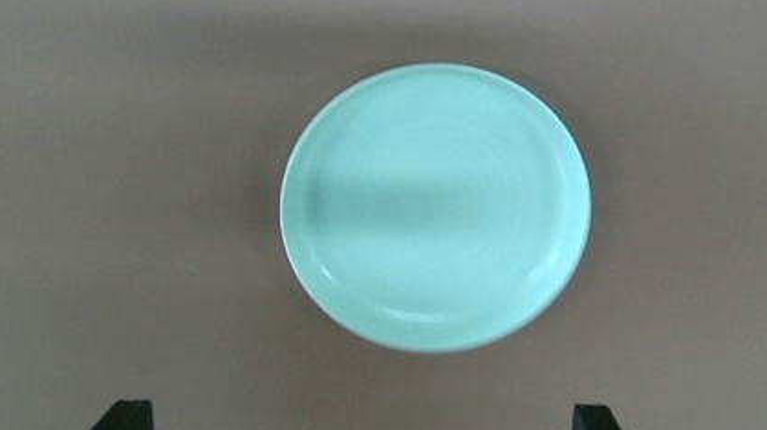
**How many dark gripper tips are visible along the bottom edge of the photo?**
There are two dark gripper tips visible.

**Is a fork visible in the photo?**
No, there is no fork visible in the photo.

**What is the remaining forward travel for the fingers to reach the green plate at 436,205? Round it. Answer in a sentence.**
Along the tool axis, the green plate at 436,205 sits beyond the tool tip by 11 inches.

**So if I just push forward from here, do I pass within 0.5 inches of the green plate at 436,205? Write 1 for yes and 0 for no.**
0

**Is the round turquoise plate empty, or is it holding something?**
Empty

